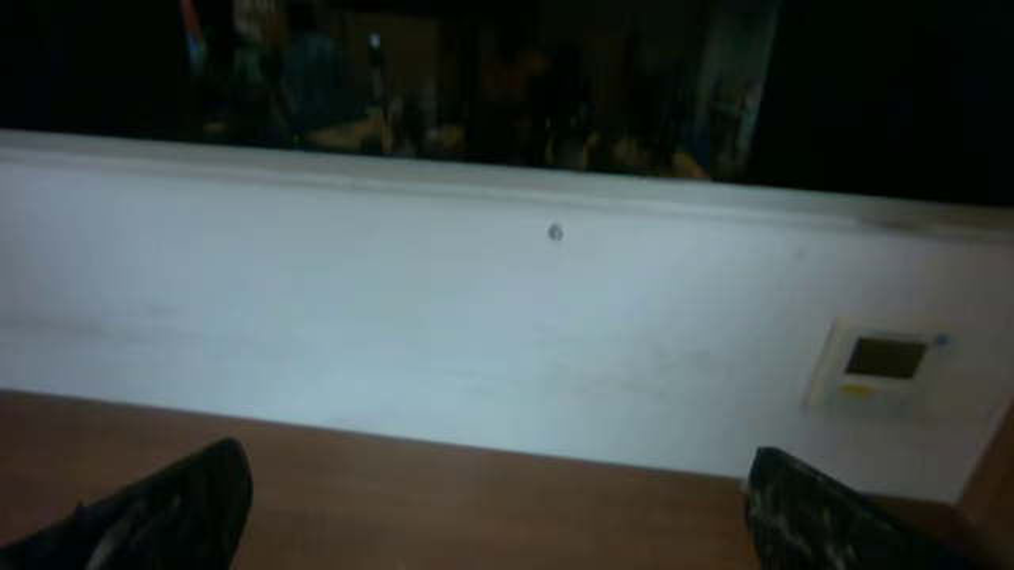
The physical width of the small wall plate comes out to 13 centimetres.
Relative to the camera, the small wall plate sits at a depth of 61 centimetres.
